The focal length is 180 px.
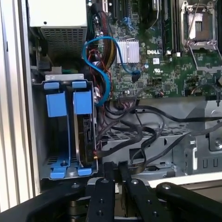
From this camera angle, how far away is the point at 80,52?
304 mm

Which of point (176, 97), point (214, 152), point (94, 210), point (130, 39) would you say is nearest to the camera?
point (94, 210)

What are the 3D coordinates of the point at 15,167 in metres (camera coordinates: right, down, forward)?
(-0.181, 0.108, 0.336)

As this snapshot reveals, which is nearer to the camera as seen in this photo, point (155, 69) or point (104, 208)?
point (104, 208)

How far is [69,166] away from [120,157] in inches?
3.40

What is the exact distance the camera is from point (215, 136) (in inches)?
12.63

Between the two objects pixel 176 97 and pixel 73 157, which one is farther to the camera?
pixel 176 97

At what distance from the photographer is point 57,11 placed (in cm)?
19.7

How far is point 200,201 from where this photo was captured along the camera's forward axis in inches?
3.35

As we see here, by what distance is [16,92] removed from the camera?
33.4 centimetres

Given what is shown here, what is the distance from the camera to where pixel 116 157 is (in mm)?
288

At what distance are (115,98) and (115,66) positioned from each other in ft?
0.211

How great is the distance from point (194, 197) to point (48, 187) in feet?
0.556

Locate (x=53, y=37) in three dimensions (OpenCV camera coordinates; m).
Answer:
(-0.072, -0.093, 0.227)

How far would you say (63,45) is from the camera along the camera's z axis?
26.1 cm

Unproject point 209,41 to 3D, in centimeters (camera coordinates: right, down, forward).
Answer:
(21.0, -14.9, 40.1)

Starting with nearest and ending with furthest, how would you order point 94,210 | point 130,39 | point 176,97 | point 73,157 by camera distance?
point 94,210 < point 73,157 < point 130,39 < point 176,97

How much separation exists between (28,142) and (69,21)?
14.1 centimetres

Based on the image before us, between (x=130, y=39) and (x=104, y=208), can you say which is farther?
(x=130, y=39)

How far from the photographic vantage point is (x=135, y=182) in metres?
0.106

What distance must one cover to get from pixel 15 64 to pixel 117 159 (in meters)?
0.255

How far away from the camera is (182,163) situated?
0.900 feet

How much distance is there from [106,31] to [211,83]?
265 mm
